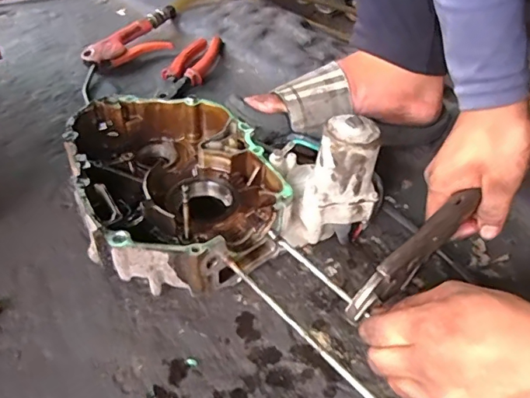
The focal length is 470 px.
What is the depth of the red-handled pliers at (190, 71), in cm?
68.4
